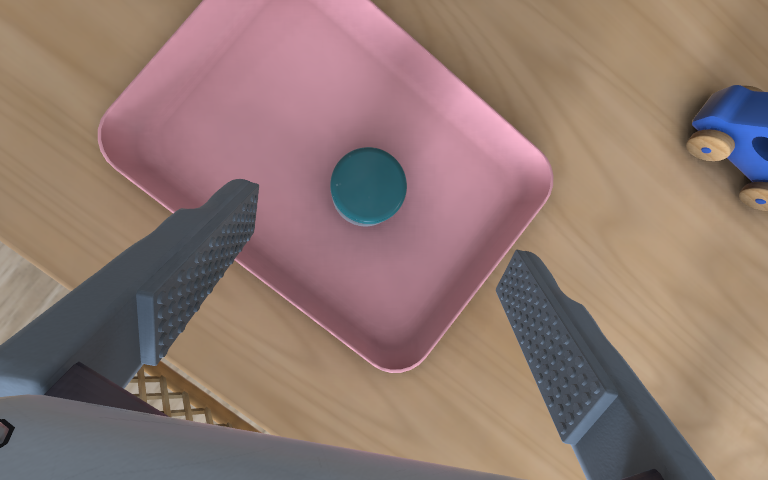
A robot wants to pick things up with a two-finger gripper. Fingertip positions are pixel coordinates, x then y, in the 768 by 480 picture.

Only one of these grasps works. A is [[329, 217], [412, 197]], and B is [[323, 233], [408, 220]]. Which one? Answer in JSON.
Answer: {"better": "A", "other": "slips"}

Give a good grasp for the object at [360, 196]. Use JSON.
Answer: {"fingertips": [[322, 168], [409, 212]]}

